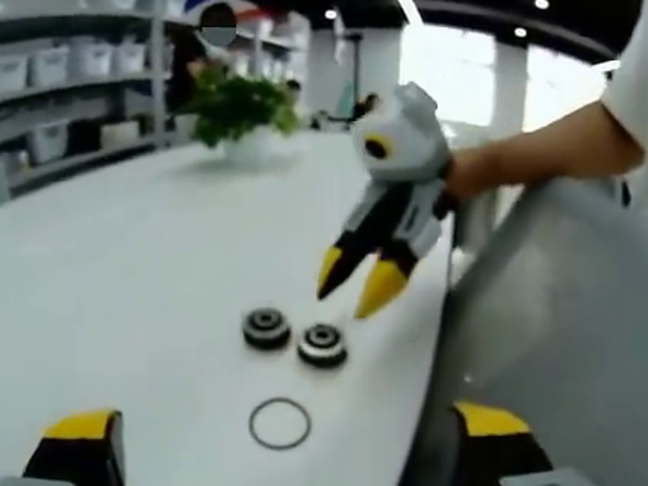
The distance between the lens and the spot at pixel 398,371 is 26 centimetres.
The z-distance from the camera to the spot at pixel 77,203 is 61 centimetres.
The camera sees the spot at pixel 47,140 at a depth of 151 centimetres.
